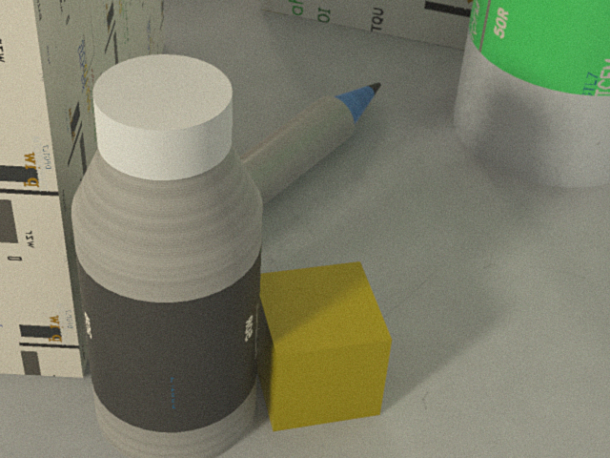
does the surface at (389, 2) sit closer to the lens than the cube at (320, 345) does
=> nope
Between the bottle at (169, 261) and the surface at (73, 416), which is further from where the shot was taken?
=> It's the surface at (73, 416).
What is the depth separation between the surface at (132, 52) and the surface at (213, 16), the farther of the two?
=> About 10.8 cm further away.
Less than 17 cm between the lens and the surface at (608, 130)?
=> nope
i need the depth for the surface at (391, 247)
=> It's about 34.3 cm away.
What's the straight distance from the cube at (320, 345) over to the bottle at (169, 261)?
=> Estimated: 5.8 cm.
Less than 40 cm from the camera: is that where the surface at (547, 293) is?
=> yep
